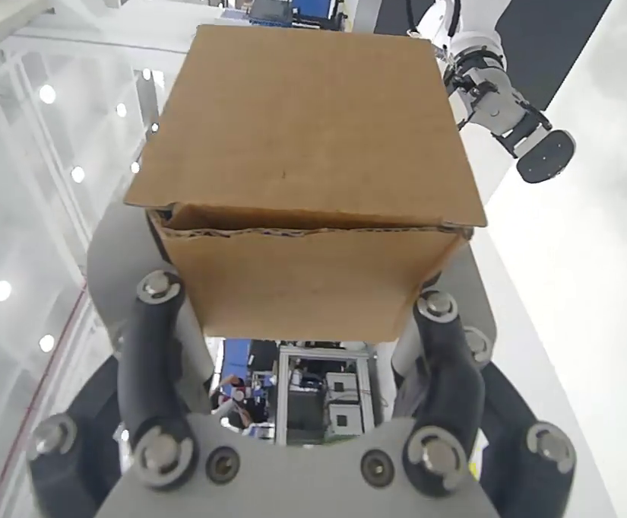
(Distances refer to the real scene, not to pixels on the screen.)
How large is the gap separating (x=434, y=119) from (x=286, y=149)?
4.2 centimetres

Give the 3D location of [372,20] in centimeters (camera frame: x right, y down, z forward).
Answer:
(18.5, -73.1, 102.9)

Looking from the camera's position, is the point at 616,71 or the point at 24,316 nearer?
the point at 616,71

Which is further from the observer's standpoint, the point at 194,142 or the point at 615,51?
the point at 615,51

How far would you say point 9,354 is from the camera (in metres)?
5.97

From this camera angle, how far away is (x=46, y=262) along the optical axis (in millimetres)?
6458

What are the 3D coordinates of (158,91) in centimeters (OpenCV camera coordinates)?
(-352.9, -377.2, 764.4)

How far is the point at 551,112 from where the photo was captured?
631 mm

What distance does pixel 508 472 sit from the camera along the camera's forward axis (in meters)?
0.08

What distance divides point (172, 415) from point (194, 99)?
0.250ft

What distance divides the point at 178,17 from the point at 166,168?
789.9 cm

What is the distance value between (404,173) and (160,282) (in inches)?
2.50

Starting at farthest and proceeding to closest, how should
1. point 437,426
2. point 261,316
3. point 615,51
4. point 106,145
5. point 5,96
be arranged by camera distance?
point 106,145 → point 5,96 → point 615,51 → point 261,316 → point 437,426

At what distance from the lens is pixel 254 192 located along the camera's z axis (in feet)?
0.26

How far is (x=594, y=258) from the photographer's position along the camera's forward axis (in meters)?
0.55

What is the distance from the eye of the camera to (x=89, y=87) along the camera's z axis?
20.907ft

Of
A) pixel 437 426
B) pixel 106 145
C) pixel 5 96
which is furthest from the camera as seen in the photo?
pixel 106 145

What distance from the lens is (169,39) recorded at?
602.4cm

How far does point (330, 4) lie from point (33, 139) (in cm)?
601.6

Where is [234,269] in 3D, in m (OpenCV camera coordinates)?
(-0.020, 0.003, 0.094)

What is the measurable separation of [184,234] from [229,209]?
13 mm

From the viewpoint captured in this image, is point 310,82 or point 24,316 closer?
point 310,82

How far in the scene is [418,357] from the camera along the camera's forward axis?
93 mm
